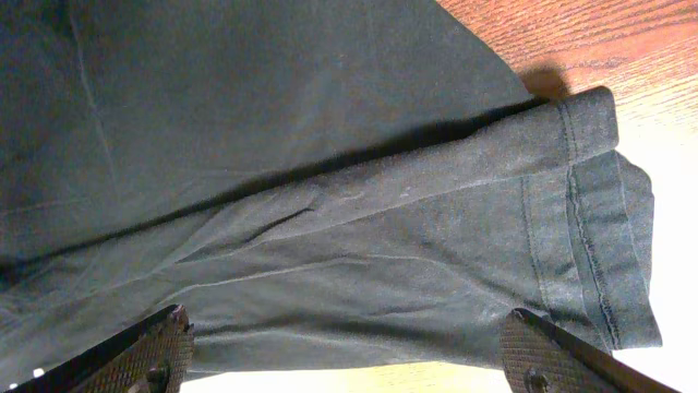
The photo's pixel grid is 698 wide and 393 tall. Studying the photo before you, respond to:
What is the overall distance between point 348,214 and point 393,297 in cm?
6.9

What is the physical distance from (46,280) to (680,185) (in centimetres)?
48.6

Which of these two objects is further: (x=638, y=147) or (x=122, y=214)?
(x=122, y=214)

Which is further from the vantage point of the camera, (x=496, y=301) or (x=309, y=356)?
(x=309, y=356)

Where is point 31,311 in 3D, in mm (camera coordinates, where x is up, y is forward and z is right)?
(-110, 330, -297)

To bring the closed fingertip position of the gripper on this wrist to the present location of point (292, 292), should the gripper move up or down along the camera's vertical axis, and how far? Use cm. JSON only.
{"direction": "down", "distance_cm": 3.9}

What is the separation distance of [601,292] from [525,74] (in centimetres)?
14.8

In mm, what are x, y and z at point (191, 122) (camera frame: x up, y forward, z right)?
(52, 254, -111)

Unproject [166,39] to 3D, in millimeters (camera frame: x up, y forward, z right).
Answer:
(108, 244, -125)

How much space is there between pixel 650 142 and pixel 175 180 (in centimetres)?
31.3

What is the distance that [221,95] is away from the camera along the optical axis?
245 mm

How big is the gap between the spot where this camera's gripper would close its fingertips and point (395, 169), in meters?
0.152

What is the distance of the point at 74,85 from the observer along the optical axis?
0.873 feet

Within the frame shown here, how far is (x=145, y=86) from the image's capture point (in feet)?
0.836

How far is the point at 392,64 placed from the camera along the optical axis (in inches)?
8.64

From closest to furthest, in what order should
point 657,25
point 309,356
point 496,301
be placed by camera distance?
point 657,25, point 496,301, point 309,356

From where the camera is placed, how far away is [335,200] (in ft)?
0.809

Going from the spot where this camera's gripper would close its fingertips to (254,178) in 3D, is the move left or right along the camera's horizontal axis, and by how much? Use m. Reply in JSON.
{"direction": "left", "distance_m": 0.065}

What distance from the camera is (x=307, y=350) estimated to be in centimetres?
28.1

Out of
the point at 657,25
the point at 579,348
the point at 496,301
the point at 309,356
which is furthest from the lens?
the point at 309,356

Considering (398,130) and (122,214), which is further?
(122,214)

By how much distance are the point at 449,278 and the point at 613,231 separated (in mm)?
104

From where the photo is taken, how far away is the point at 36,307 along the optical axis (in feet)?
1.074

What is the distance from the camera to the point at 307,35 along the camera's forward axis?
0.225m

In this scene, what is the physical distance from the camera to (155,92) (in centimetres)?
25.4

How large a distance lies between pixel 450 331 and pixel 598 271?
0.103 m

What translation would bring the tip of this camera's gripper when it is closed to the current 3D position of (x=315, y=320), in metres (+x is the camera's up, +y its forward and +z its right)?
(-0.062, 0.178, -0.023)
